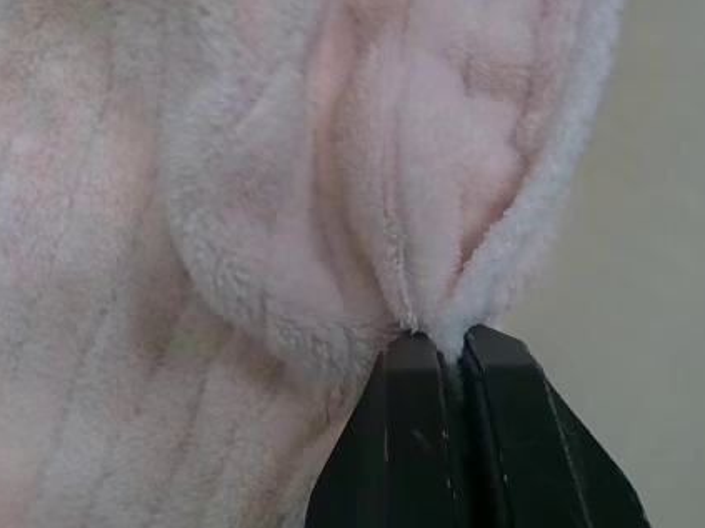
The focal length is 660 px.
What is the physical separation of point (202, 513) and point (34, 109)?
0.077 meters

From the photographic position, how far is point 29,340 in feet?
0.360

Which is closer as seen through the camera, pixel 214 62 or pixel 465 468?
pixel 465 468

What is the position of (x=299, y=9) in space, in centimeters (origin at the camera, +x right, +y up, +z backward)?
(-0.8, 3.9, -10.3)

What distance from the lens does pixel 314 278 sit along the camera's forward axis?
0.306 ft

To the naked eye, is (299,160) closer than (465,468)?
No

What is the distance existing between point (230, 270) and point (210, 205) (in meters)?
0.011

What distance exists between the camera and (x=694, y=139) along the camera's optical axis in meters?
0.099

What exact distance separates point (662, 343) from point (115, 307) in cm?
8.4

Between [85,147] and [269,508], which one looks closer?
[269,508]

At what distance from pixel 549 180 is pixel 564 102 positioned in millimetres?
13

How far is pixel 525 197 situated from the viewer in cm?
9.4

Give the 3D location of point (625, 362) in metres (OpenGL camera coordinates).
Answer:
(0.039, -0.014, -0.092)

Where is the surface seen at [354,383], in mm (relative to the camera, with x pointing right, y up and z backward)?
(0, -16, -90)

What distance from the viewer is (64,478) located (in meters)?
0.100

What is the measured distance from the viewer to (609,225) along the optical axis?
0.097 meters

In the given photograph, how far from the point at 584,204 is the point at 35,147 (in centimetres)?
9.3

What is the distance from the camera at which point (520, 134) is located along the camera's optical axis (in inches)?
3.84

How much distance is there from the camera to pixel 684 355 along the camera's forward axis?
0.091 meters

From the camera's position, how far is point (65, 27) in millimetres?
118

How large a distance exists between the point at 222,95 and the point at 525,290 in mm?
54
